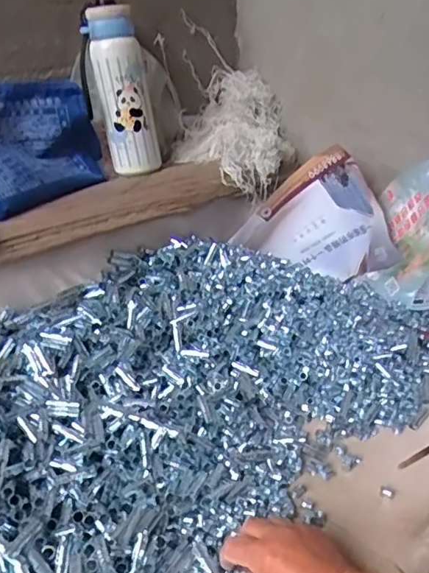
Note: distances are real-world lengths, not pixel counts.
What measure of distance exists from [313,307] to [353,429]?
0.645 feet

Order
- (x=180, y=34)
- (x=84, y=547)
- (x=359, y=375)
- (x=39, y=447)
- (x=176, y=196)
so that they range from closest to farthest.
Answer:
(x=84, y=547)
(x=39, y=447)
(x=359, y=375)
(x=176, y=196)
(x=180, y=34)

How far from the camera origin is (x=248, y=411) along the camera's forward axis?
651 millimetres

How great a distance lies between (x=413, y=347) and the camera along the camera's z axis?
2.396ft

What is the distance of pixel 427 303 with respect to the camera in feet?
2.540

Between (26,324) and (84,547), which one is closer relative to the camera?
(84,547)

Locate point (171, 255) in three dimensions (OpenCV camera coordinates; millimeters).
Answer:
(-65, -45, 817)

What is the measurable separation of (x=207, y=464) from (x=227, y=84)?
679 millimetres

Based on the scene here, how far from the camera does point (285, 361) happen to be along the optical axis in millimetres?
707

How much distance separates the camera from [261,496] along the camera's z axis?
52.7 centimetres

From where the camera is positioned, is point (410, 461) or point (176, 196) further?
point (176, 196)

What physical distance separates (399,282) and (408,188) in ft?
0.465

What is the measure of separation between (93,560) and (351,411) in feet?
1.117

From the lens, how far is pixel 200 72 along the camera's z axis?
0.981 m

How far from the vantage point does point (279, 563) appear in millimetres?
388

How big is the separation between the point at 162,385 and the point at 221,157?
0.401 metres

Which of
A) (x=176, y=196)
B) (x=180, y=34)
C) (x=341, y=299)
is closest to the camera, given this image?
(x=341, y=299)

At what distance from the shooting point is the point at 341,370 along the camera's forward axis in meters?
0.679

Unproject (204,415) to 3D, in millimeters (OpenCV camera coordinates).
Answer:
(-12, 155, 626)

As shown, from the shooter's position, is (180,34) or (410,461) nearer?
(410,461)

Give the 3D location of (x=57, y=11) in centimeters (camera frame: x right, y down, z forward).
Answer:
(-21.3, -37.1, 78.6)

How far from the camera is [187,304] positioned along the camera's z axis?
765 mm

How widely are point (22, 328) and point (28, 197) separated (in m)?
0.174
